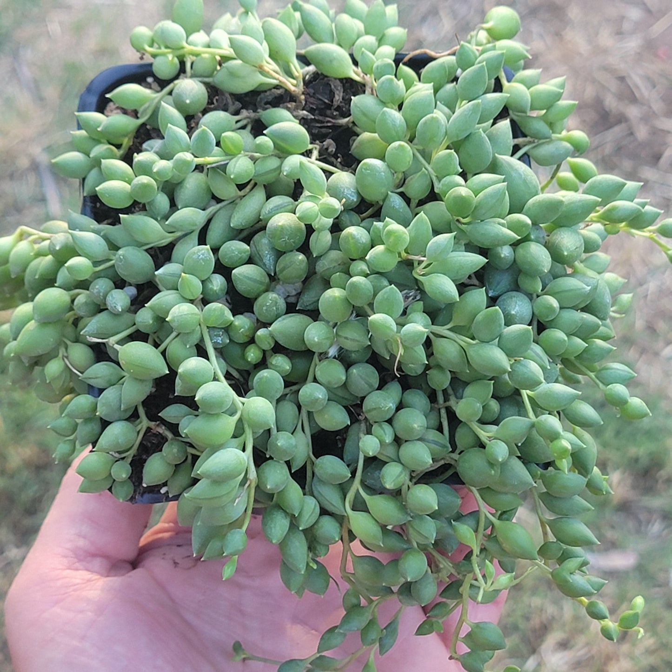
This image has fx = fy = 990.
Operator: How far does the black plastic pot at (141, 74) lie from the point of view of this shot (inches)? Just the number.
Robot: 8.7
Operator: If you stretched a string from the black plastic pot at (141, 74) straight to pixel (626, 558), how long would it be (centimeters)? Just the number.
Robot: 21.1
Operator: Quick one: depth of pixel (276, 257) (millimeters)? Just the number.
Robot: 197
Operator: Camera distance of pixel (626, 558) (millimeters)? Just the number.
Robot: 316
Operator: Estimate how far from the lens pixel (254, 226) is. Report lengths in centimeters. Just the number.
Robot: 20.0
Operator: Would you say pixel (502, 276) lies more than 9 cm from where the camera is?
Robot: yes
